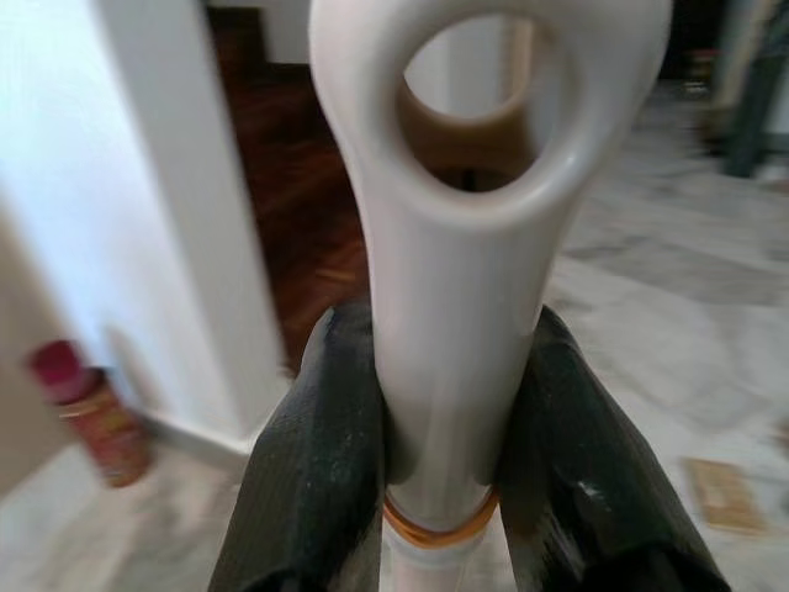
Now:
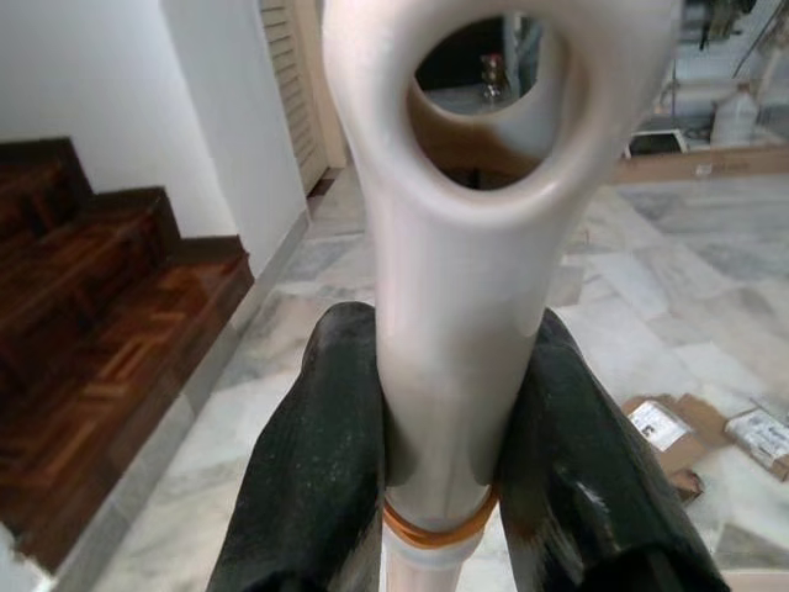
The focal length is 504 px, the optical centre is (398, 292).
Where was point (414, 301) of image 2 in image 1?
moved
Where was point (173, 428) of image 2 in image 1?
hidden
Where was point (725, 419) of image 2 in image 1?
out of view
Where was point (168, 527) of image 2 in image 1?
hidden
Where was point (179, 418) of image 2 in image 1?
hidden
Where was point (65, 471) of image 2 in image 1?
[309, 324]
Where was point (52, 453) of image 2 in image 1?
[298, 308]
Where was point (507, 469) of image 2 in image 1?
on the gripper
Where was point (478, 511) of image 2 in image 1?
on the gripper
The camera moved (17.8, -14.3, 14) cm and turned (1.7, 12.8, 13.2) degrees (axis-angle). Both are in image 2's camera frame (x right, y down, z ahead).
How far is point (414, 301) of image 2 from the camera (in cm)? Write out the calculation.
Same point in image 1: it moved, so can't triangulate
Depth by eye ~ 5.9 cm
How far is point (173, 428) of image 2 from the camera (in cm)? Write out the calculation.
Same point in image 1: hidden, so can't triangulate
Depth by eye ~ 111.3 cm
